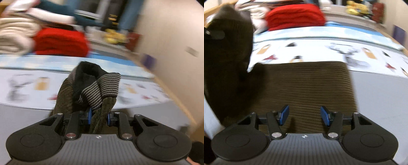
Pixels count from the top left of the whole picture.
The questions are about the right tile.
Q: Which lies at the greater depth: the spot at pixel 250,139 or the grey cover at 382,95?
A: The grey cover at 382,95
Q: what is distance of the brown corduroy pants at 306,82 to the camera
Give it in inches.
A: About 8.7 in
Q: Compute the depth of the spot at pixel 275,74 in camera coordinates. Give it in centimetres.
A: About 24.8 cm
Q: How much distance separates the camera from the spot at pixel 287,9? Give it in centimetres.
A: About 61.5 cm
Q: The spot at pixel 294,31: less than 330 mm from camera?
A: No
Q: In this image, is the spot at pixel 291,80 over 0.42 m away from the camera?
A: No
